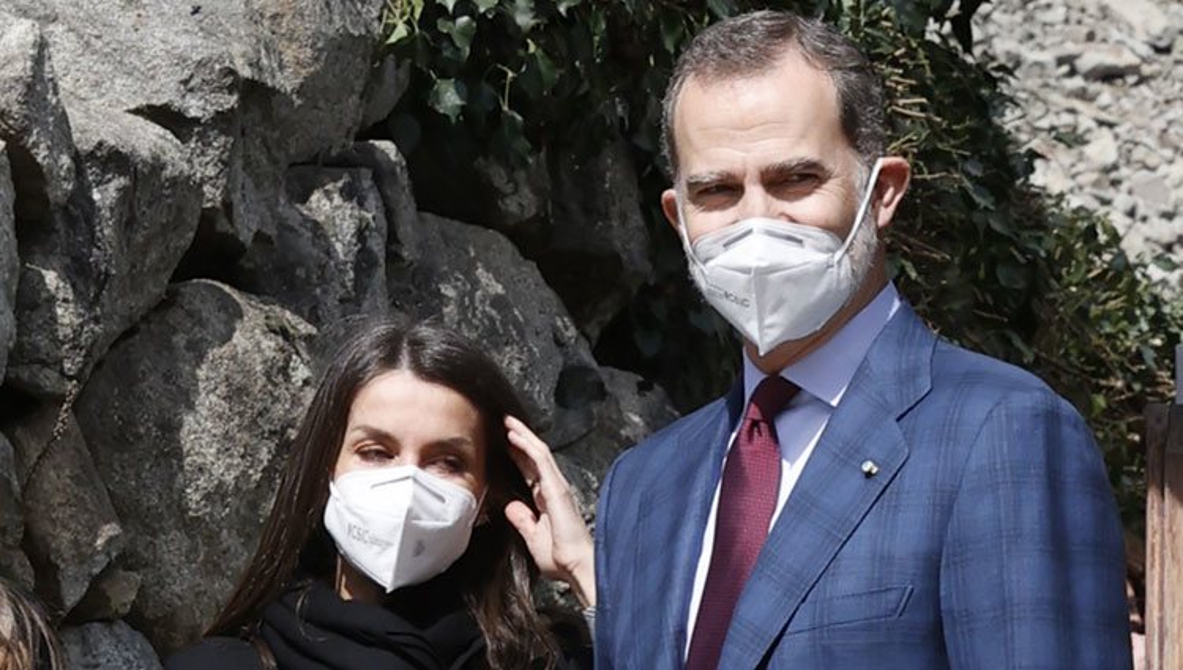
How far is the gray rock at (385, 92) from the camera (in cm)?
462.5
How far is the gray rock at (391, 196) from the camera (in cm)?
457.0
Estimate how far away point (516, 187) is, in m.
5.004
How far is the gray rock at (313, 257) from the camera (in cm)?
426.6
